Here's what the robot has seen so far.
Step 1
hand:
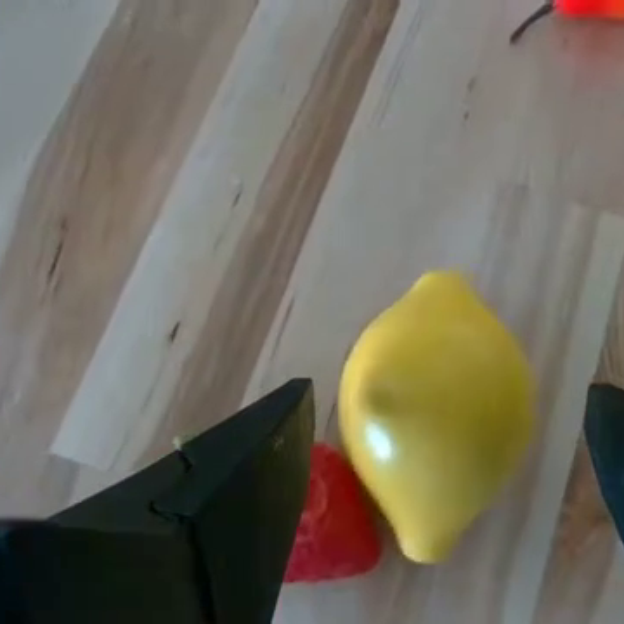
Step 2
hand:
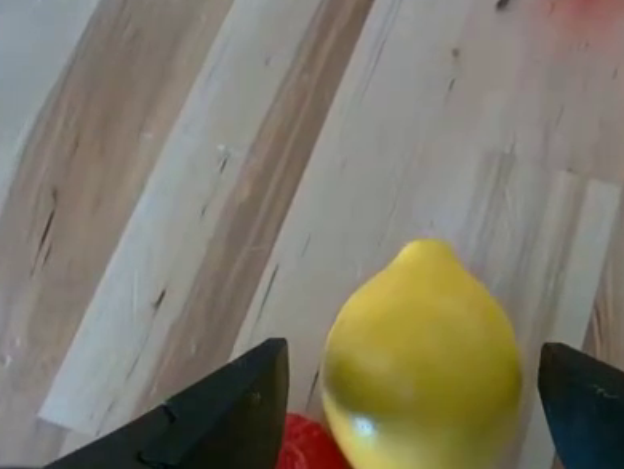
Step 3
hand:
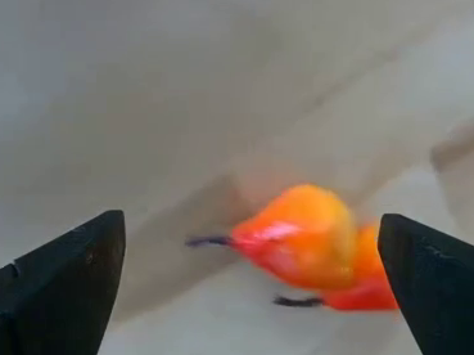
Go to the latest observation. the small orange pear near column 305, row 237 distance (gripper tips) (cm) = 2
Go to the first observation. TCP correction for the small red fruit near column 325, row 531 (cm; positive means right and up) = (-3, -3)
